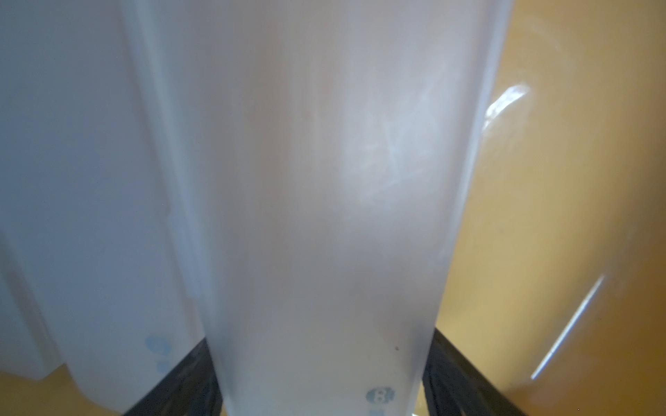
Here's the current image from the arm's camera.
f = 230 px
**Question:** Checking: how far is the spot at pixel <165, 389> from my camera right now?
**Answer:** 6.2 cm

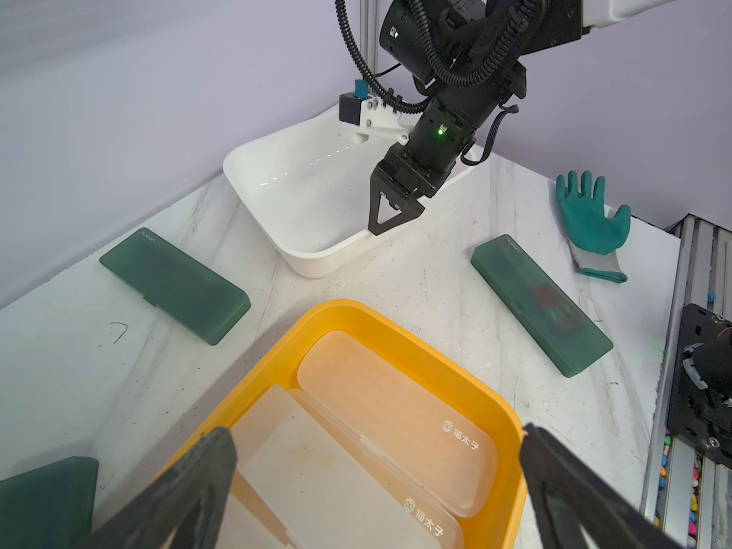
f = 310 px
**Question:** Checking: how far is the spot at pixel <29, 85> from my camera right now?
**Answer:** 36.0 cm

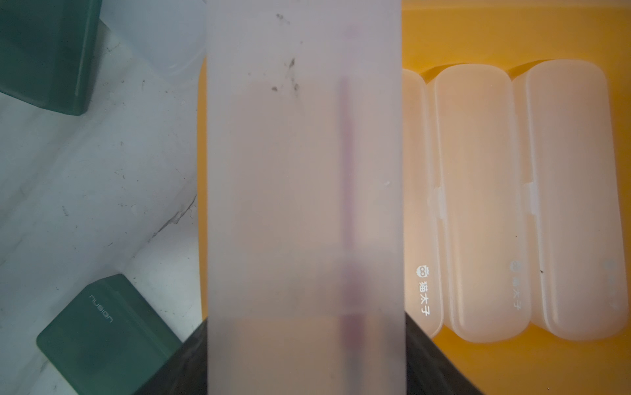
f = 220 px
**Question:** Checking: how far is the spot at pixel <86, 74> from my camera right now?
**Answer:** 19.7 cm

